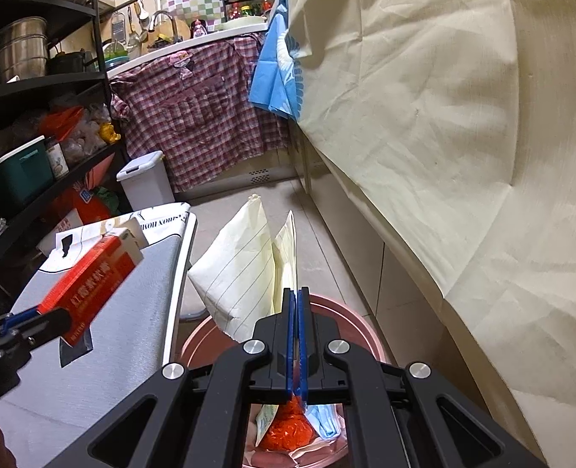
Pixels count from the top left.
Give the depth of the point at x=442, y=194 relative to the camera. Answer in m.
That's 0.127 m.
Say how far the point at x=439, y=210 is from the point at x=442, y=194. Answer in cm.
Straight line: 1.0 cm.
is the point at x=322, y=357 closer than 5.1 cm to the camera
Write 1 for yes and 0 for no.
0
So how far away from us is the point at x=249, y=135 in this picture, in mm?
1142 mm.
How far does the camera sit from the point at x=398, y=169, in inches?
The depth is 6.9 in.
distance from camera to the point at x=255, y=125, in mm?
1115 mm or so.
